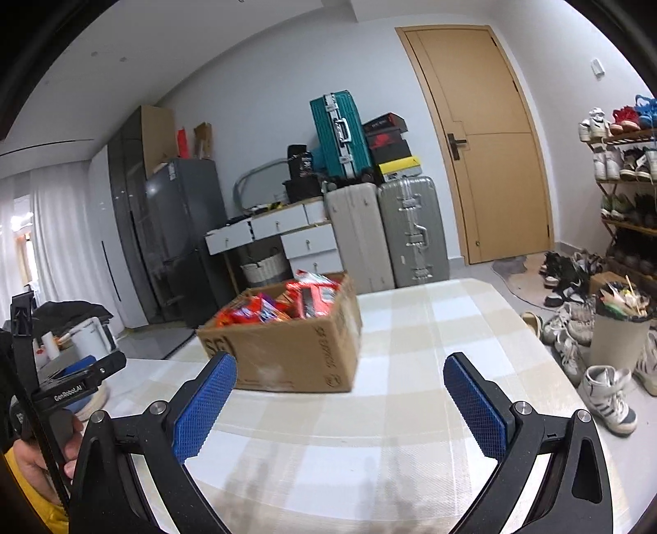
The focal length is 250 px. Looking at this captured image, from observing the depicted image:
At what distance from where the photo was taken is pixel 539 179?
1.670 metres

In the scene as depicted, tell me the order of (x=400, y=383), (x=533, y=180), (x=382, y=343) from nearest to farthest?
1. (x=400, y=383)
2. (x=382, y=343)
3. (x=533, y=180)

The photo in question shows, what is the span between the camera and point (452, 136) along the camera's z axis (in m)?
1.729

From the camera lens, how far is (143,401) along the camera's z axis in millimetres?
319

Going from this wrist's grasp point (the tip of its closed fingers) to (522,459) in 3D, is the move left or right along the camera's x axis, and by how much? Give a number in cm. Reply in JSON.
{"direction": "right", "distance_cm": 4.6}

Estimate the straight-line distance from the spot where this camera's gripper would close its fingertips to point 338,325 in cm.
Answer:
13.9

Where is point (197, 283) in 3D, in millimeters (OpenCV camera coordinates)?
(-1294, -9, 2026)

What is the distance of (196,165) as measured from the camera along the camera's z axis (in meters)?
1.904

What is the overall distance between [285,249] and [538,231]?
7.664 ft

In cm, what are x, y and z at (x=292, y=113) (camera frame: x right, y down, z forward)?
(-43.9, -156.2, 189.5)

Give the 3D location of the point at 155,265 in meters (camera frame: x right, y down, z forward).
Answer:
(-1.979, -0.205, 2.167)

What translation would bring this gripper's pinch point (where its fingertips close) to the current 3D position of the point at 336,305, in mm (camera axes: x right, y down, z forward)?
(-5, -13, 149)

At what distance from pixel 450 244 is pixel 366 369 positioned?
201.6cm

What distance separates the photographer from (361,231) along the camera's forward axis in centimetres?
163.9

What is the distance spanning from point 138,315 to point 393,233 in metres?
3.233

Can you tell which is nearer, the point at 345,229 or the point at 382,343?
the point at 382,343

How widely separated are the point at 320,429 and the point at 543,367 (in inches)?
10.80

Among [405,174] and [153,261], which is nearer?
[405,174]

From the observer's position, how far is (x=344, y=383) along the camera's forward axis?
279 millimetres

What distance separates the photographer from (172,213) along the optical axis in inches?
72.62

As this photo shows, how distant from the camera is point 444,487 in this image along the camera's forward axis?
0.458 ft

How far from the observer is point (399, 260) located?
1635 millimetres

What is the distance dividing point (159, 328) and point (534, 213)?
4.231 metres

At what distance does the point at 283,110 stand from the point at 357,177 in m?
1.145

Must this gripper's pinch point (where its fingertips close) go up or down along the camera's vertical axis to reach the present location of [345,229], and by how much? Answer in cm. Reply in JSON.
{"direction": "up", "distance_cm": 40.4}

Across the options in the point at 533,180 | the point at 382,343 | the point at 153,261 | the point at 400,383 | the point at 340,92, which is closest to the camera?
the point at 400,383

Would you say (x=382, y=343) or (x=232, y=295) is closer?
(x=382, y=343)
